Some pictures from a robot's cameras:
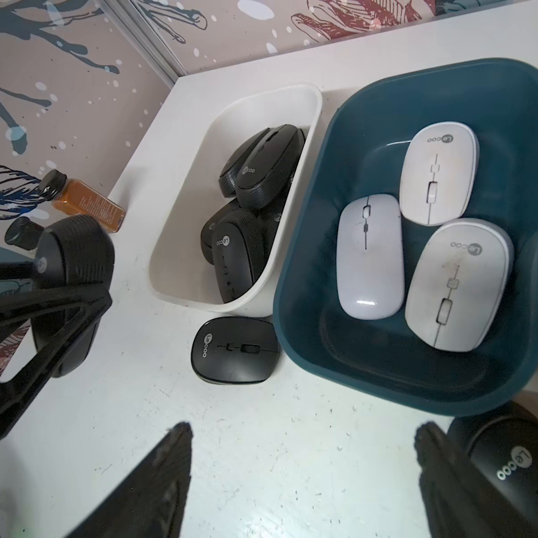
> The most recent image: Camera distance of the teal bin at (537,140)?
0.199 m
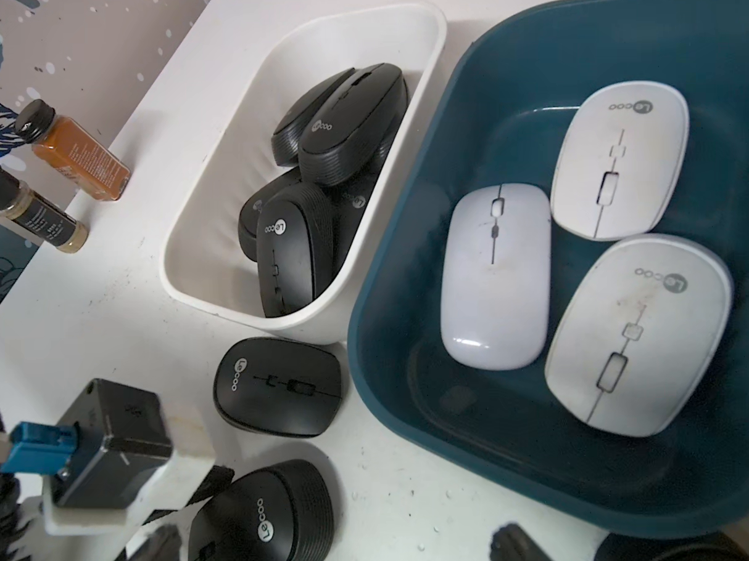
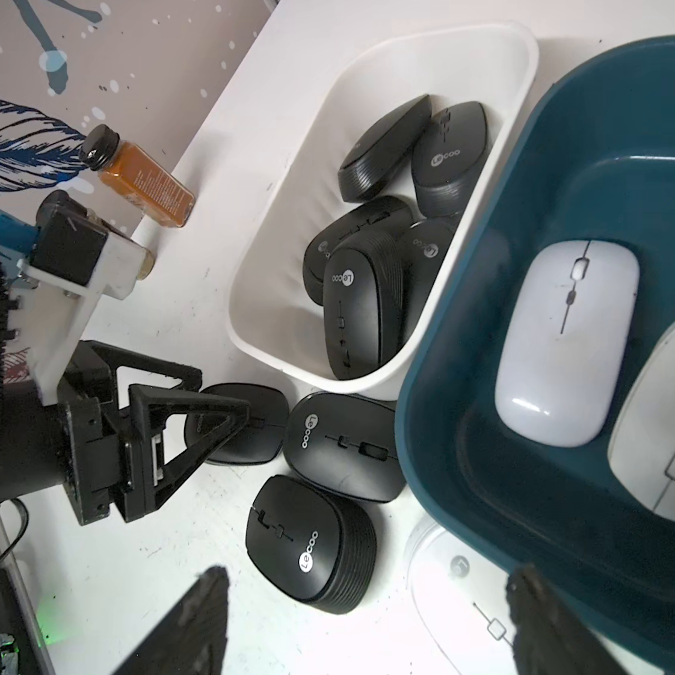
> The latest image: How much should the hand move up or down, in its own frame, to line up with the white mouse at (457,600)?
0.093 m down
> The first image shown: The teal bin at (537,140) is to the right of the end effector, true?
Yep
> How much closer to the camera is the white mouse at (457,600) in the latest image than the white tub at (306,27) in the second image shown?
0.156 m
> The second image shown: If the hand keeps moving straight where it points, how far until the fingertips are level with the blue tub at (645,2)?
0.197 m
